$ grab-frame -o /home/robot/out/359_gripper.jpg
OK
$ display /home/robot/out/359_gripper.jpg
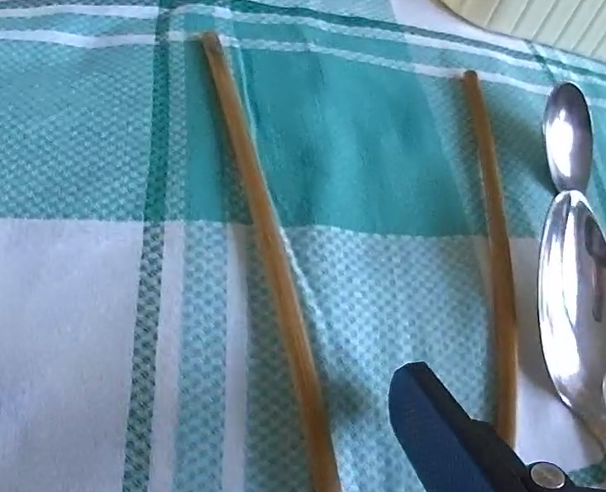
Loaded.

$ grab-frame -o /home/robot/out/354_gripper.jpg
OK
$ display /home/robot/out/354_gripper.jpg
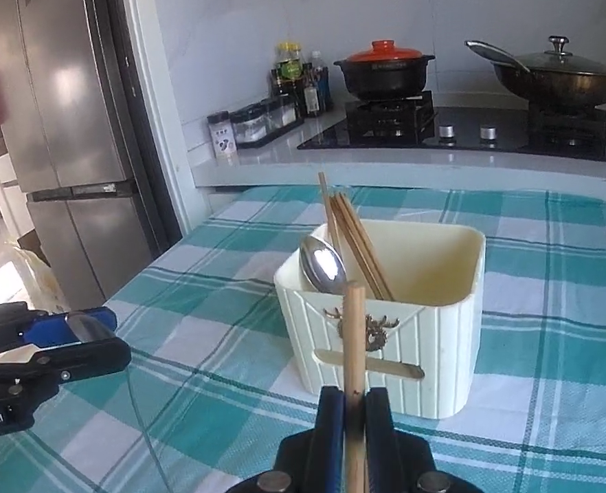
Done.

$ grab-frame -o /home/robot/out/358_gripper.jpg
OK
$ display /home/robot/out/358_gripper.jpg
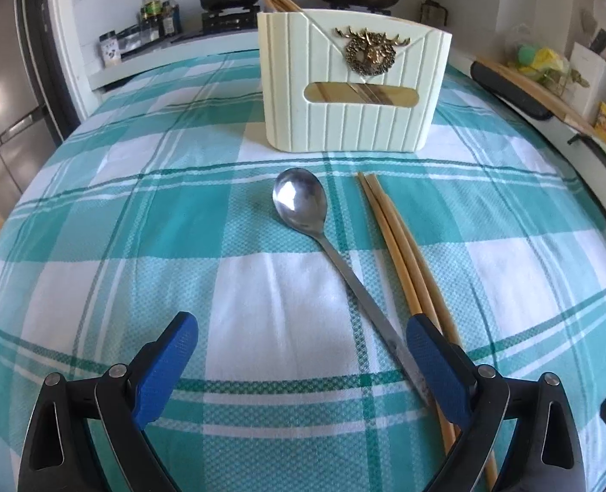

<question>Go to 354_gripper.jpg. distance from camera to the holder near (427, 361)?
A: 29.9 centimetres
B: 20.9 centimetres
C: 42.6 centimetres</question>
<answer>A</answer>
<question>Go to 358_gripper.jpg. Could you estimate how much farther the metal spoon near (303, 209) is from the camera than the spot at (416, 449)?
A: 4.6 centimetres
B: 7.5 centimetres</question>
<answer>B</answer>
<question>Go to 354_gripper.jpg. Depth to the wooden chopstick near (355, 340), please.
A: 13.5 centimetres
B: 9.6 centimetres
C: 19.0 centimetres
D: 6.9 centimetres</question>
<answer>A</answer>
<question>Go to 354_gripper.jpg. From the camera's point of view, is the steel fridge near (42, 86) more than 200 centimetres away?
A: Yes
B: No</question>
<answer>B</answer>
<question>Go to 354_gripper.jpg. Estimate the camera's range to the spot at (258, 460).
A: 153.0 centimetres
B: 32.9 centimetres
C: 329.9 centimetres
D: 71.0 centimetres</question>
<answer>B</answer>
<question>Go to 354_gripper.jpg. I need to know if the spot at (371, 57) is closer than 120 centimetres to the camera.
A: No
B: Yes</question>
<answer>B</answer>
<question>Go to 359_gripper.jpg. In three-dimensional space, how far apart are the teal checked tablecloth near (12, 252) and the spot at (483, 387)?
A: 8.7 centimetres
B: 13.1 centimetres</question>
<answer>B</answer>
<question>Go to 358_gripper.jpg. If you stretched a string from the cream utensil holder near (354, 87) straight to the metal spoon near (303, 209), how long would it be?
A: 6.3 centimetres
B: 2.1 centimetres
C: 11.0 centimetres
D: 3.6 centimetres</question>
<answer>C</answer>
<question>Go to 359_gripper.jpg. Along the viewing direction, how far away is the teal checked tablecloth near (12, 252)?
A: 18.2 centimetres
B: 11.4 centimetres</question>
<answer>B</answer>
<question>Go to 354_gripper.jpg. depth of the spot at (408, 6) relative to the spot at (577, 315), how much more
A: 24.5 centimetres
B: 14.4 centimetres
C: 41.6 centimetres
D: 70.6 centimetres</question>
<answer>D</answer>
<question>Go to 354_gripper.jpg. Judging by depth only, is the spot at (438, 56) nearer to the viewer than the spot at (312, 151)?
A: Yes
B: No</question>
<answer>B</answer>
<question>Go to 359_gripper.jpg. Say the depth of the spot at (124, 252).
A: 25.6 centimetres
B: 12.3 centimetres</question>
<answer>B</answer>
